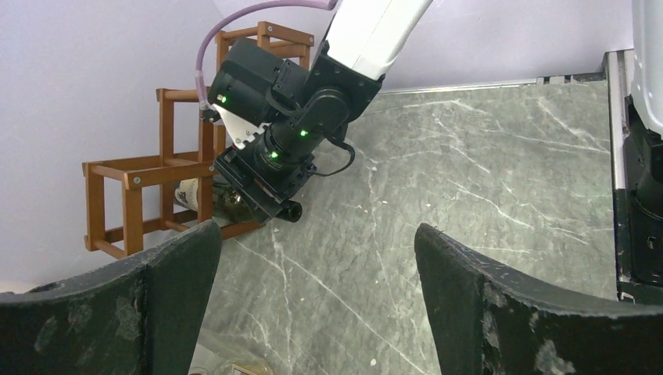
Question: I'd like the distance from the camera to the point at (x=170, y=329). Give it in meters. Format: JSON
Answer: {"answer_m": 0.10}

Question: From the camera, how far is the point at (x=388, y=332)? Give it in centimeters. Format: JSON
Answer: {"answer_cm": 40}

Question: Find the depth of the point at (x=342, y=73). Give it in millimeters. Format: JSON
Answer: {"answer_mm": 273}

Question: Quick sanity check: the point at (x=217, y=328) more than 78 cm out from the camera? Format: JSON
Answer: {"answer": false}

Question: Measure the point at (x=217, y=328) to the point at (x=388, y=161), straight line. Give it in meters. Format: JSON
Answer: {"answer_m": 0.37}

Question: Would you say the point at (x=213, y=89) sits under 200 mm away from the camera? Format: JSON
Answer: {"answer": false}

